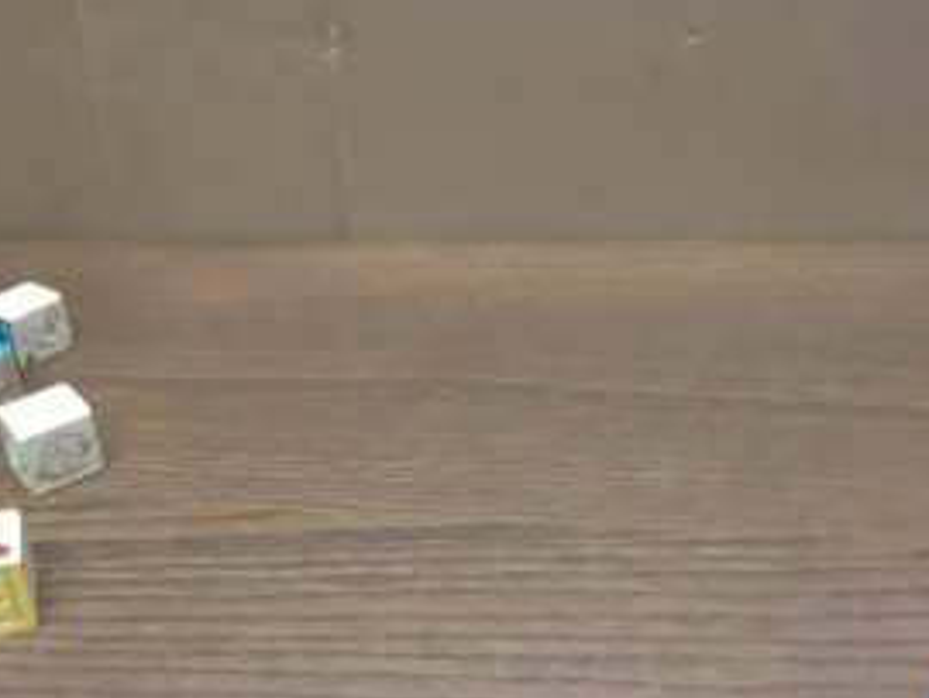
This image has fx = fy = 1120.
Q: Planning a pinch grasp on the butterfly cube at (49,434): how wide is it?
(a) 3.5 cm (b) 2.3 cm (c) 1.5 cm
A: a
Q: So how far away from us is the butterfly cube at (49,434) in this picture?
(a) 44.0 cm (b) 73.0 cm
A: a
